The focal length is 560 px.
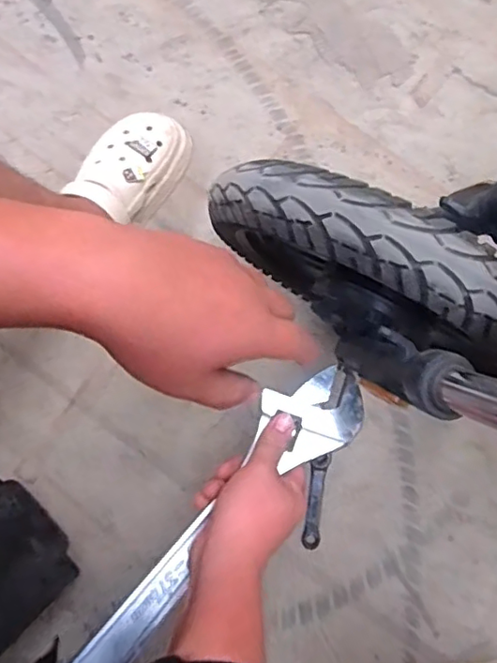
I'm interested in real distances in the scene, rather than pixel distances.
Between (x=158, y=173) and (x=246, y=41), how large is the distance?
0.25m

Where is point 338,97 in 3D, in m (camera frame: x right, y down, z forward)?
(0.132, -0.342, 0.766)

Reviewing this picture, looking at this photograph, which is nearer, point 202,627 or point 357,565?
point 202,627

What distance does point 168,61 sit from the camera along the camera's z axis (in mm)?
814

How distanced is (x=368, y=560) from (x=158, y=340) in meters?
0.56

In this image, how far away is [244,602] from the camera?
417mm

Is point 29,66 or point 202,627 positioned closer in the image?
point 202,627

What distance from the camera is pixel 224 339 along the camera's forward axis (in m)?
0.31

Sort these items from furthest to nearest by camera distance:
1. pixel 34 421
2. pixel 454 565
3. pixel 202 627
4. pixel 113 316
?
pixel 34 421, pixel 454 565, pixel 202 627, pixel 113 316

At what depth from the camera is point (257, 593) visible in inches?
16.85

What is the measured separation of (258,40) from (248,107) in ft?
0.35

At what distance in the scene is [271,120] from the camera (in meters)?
0.79

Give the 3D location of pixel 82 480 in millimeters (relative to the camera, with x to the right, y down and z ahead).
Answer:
(-208, 186, 799)

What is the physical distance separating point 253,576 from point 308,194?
27.8cm

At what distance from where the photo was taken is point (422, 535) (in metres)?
0.73

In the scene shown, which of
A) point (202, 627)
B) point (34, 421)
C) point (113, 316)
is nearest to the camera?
point (113, 316)

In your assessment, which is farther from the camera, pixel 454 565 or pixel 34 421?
pixel 34 421

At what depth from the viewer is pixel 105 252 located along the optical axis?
0.28 m

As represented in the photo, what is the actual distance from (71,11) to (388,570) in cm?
90.2

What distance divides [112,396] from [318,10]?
63.1cm

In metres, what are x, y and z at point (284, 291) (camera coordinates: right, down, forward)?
(0.051, -0.057, 0.739)

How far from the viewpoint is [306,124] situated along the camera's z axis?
777 millimetres

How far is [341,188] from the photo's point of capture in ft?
1.26
